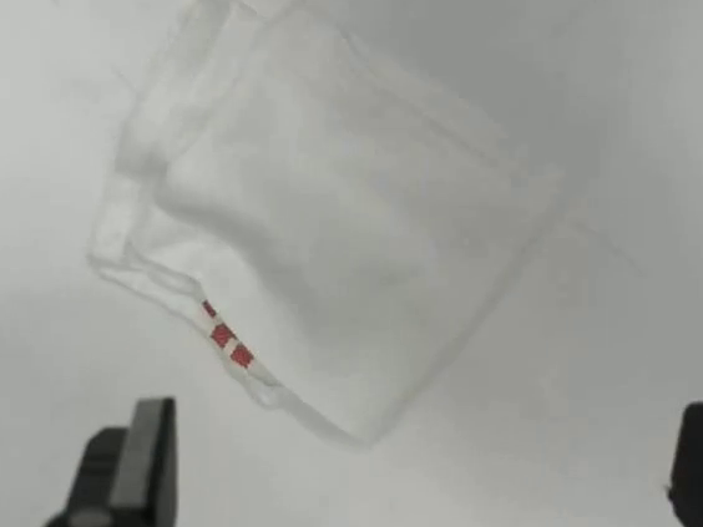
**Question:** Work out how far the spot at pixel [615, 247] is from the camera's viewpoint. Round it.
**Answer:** approximately 42 centimetres

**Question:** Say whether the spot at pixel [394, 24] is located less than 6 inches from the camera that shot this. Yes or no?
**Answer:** no

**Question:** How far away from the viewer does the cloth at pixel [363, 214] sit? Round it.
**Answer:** approximately 42 centimetres

